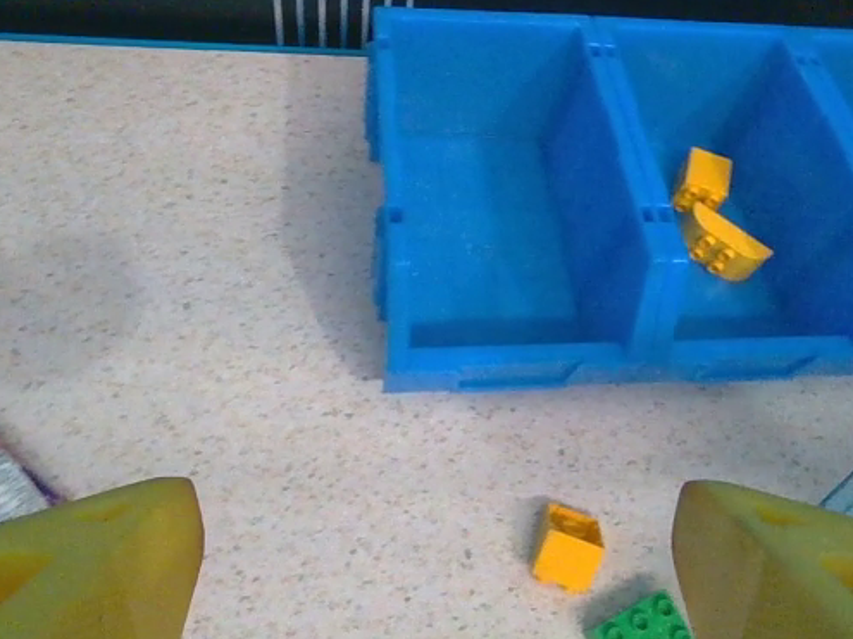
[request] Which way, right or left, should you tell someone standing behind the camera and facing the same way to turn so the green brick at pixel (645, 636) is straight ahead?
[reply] Right.
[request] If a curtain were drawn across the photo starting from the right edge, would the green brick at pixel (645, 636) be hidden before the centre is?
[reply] Yes.
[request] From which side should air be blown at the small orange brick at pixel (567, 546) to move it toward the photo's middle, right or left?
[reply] Right.
